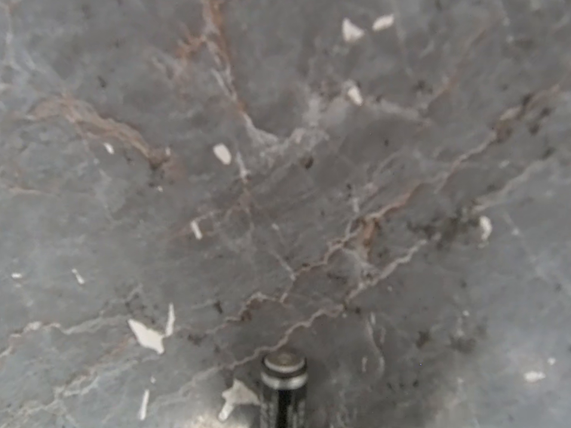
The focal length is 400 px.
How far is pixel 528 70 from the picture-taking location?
0.245ft

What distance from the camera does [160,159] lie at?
83 millimetres

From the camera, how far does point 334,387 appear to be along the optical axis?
0.088 metres

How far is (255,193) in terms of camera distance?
82 millimetres

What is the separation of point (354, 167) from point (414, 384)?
4.7cm

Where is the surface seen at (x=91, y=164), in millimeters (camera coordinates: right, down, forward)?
(-40, -9, 84)

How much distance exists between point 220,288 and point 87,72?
0.158ft

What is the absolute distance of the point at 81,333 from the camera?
0.299 feet

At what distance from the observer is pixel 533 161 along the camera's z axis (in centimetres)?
7.7

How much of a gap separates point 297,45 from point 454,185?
39mm

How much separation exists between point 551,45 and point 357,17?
0.034m

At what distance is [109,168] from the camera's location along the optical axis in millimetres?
84

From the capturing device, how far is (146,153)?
8.3cm

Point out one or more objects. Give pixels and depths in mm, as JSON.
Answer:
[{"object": "slim black battery", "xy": [285, 408], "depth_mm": 85}]

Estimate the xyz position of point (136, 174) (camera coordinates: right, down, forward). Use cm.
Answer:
(-3.1, -0.7, 8.4)
